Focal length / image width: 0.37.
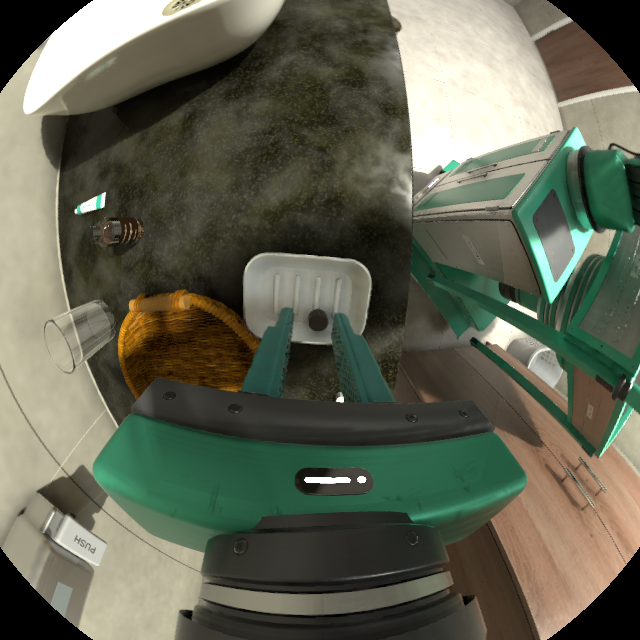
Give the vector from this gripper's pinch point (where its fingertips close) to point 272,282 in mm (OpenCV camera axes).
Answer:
(-42, -41, 28)

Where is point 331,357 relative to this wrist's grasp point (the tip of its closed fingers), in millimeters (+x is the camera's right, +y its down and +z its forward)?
(20, 42, 69)

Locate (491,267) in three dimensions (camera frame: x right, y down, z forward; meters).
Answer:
(0.391, -0.120, 0.432)

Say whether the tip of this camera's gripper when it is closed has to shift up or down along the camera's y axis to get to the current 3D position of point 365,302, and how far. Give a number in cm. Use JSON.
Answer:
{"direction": "up", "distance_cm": 2.0}

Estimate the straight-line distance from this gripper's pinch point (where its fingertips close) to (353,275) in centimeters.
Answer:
6.8

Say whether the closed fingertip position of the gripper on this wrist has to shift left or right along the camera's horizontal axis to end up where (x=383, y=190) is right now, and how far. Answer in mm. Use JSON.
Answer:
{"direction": "right", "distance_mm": 71}

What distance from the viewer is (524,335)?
48.39 inches

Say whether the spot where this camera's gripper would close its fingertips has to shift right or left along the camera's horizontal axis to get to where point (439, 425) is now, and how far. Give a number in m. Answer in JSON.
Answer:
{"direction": "right", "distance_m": 0.047}

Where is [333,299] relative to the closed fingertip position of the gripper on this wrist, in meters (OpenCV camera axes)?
(0.020, -0.024, 0.036)

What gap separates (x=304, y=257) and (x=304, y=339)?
83mm

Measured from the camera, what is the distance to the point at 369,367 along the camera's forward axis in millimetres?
123

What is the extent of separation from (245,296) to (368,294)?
12.0 centimetres

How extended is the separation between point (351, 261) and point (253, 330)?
0.119 meters

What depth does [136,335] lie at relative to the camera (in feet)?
0.780

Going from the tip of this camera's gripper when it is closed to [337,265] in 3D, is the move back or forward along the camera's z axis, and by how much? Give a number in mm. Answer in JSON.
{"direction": "forward", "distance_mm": 20}

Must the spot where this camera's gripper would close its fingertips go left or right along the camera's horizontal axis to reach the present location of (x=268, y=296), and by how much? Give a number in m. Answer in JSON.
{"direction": "left", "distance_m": 0.047}

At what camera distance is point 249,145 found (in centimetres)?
18.8

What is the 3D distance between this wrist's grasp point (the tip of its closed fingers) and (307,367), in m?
0.091

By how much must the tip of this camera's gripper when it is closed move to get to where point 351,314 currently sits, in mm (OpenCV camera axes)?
(40, -9, 43)

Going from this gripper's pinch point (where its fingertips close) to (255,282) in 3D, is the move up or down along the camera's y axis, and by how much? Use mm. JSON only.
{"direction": "up", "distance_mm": 41}
